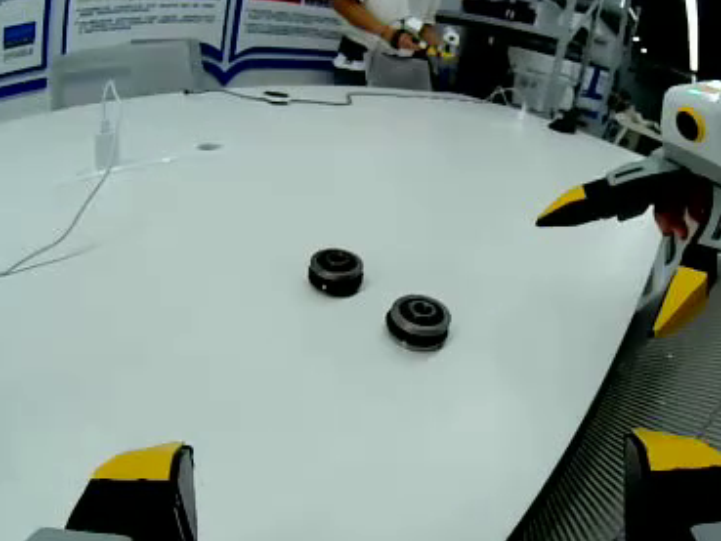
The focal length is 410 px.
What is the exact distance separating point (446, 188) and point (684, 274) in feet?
1.308

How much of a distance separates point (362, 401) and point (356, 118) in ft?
2.673

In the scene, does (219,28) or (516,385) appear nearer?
(516,385)

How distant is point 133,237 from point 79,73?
82.7 cm

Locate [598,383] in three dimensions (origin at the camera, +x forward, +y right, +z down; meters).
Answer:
(0.256, 0.169, 0.084)

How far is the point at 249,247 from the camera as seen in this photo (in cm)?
36.3

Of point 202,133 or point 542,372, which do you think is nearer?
point 542,372

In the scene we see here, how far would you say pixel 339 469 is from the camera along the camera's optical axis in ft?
0.627

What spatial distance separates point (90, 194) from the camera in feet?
1.359

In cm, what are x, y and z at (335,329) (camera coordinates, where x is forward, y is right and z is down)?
(28.5, -1.8, 4.0)

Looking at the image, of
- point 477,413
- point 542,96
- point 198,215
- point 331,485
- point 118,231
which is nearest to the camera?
point 331,485

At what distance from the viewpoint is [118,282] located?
29.2 centimetres

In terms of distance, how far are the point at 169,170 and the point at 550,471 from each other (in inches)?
20.90

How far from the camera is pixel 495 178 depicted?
646 mm

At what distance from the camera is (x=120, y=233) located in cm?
35.3

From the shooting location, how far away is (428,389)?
0.246m

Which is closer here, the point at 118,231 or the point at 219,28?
the point at 118,231

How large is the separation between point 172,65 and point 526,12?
212.7 centimetres

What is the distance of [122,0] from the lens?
4.927 feet

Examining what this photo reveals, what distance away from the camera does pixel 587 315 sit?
0.332 m

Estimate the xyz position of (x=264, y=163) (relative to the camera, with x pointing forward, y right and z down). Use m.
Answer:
(0.565, -0.138, -0.150)

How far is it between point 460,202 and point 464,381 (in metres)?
0.324

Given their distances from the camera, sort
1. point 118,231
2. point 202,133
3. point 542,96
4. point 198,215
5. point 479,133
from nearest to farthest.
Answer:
point 118,231 → point 198,215 → point 202,133 → point 479,133 → point 542,96
